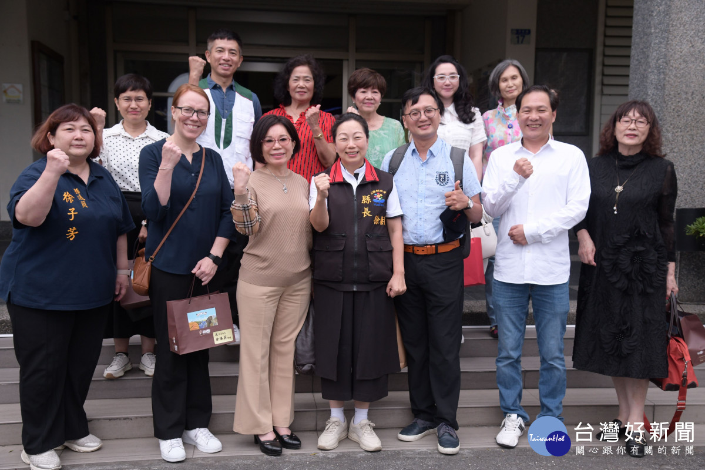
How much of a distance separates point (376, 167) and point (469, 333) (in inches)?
62.0

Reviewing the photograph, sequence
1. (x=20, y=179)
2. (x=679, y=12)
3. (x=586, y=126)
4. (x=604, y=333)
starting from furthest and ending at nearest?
1. (x=586, y=126)
2. (x=679, y=12)
3. (x=604, y=333)
4. (x=20, y=179)

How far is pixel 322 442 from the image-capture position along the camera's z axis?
349 centimetres

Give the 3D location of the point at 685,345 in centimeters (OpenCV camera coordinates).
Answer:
(196, 65, 343)

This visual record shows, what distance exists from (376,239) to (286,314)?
68 centimetres

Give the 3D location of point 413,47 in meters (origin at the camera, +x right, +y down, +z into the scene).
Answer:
(1.03, -3.17, 9.85)

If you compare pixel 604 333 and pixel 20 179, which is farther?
pixel 604 333

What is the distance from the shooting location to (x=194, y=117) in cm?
319

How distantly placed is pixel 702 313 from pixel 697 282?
13.6 inches

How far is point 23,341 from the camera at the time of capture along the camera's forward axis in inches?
119

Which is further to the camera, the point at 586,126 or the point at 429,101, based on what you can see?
the point at 586,126

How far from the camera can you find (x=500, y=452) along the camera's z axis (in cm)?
355

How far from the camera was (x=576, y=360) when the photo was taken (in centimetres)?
364

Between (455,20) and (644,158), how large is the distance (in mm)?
6733

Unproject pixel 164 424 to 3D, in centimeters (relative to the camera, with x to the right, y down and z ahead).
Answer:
(-107, 107, 330)

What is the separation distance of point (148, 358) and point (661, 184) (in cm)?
343

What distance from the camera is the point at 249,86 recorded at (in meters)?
9.66

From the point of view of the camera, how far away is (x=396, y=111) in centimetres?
998

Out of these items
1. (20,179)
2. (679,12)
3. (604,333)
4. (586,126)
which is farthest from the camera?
(586,126)

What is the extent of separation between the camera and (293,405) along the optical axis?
11.5 ft

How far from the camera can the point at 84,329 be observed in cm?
321

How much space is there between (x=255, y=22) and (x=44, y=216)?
7256 millimetres

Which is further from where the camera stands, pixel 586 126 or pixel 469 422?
pixel 586 126
